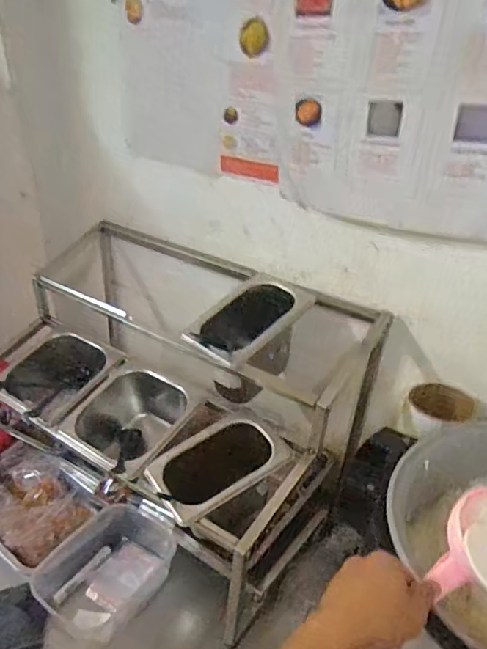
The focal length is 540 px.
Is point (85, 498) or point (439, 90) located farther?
point (85, 498)

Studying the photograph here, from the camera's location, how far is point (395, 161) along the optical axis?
0.680 m

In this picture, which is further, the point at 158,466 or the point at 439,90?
the point at 158,466

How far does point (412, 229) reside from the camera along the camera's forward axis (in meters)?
0.710

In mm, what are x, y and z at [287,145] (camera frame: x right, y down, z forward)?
(52, -222, 747)

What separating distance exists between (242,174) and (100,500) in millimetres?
561

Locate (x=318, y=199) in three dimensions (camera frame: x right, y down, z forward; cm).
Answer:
(9.4, -15.7, 75.9)

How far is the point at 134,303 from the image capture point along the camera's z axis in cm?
105.2

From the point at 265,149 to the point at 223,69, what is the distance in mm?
114

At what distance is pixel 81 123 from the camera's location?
93.7cm

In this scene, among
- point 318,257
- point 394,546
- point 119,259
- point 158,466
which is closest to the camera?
point 394,546

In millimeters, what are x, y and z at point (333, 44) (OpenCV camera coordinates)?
(92, -297, 658)

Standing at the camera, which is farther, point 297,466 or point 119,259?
point 119,259

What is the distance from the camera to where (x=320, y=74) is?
679 millimetres

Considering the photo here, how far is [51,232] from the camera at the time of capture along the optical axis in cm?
103.1

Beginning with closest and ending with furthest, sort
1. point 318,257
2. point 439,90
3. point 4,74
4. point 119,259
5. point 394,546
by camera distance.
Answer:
point 394,546 → point 439,90 → point 318,257 → point 4,74 → point 119,259

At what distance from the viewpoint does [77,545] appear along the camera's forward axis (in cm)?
78.1

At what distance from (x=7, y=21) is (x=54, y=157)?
20.1cm

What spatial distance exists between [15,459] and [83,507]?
185 millimetres

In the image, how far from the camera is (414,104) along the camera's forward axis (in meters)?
0.646

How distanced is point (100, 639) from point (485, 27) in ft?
2.708

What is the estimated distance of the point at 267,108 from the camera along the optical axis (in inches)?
29.55

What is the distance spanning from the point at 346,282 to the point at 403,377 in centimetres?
16.4
